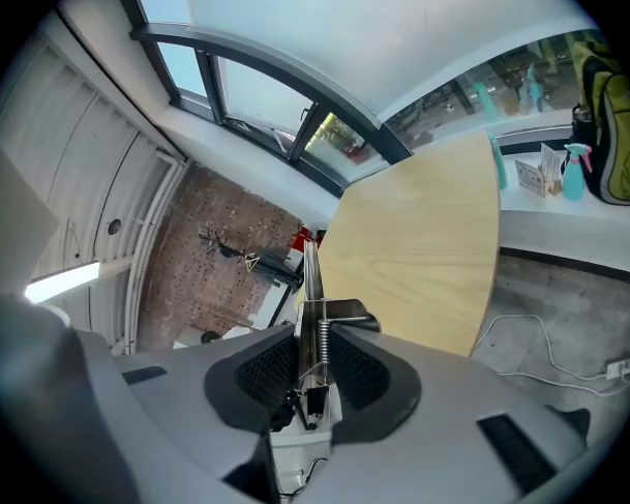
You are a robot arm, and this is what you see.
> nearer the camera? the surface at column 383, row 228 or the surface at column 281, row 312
Between the surface at column 383, row 228 and the surface at column 281, row 312, the one closer to the camera is the surface at column 383, row 228.
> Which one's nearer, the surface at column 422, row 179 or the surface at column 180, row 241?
Between the surface at column 422, row 179 and the surface at column 180, row 241, the one that comes first in depth is the surface at column 422, row 179.
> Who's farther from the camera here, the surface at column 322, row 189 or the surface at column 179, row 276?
Of the pair the surface at column 322, row 189 and the surface at column 179, row 276, the one farther out is the surface at column 179, row 276.
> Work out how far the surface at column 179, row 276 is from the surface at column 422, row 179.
The actual distance between the surface at column 179, row 276 and the surface at column 422, row 179 is close to 11.1 feet.
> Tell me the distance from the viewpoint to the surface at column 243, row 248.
The surface at column 243, row 248 sits 8.6 feet from the camera.
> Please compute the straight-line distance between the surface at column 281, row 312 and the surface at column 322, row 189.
The distance of the surface at column 281, row 312 from the surface at column 322, row 189 is about 7.4 feet.
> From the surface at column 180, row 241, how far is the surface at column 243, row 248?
Between the surface at column 180, row 241 and the surface at column 243, row 248, the distance is 3.8 feet.
